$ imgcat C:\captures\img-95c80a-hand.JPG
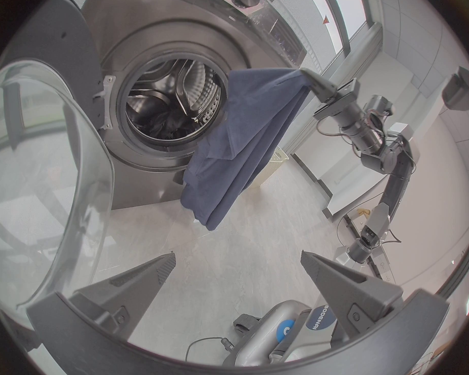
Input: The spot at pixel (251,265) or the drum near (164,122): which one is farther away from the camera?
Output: the spot at pixel (251,265)
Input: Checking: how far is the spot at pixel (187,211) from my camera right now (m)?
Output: 0.66 m
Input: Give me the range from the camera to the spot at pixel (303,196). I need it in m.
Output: 1.59 m
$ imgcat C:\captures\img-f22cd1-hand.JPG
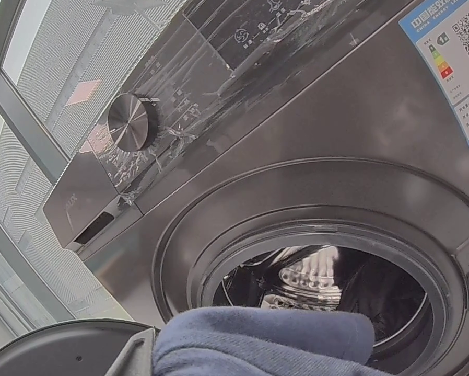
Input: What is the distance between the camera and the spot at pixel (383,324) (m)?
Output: 0.42 m
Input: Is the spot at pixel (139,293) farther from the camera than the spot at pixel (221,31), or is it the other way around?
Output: the spot at pixel (139,293)
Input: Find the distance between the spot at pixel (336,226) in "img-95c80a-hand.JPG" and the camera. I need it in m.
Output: 1.62 m
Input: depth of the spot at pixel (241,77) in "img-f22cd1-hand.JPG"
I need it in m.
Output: 0.21 m
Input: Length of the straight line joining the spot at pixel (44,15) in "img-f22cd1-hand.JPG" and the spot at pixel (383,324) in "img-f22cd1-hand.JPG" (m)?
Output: 1.72 m
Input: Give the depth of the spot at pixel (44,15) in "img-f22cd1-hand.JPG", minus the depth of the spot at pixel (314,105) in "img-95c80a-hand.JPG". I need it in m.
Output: -0.46 m
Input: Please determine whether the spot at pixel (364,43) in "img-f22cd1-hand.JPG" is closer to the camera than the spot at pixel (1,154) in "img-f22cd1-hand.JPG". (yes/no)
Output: yes
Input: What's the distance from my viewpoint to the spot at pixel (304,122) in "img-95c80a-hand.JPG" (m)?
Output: 1.63 m
